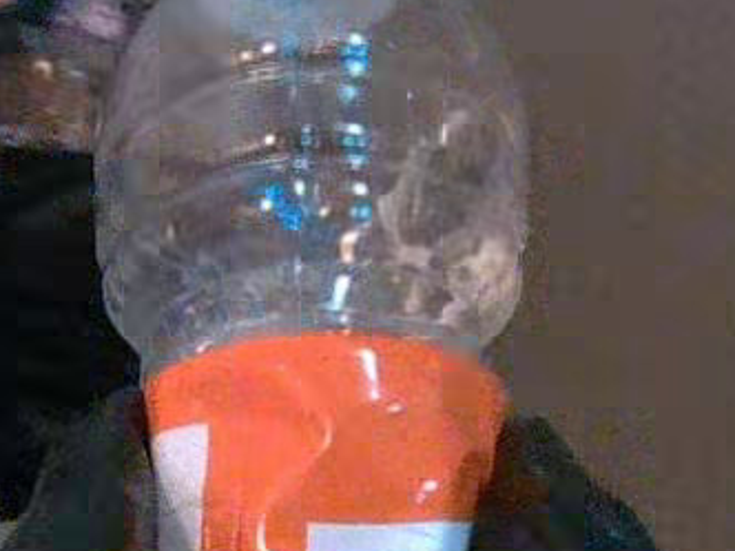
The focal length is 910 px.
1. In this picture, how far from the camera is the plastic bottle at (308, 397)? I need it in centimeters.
8.2 cm
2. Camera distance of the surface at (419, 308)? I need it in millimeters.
92 mm
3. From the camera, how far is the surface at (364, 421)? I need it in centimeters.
8.3 cm
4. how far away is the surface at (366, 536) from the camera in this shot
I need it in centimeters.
8.0 cm
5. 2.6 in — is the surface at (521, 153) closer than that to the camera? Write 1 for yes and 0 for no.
0
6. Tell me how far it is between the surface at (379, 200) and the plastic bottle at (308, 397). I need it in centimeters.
2.2 cm
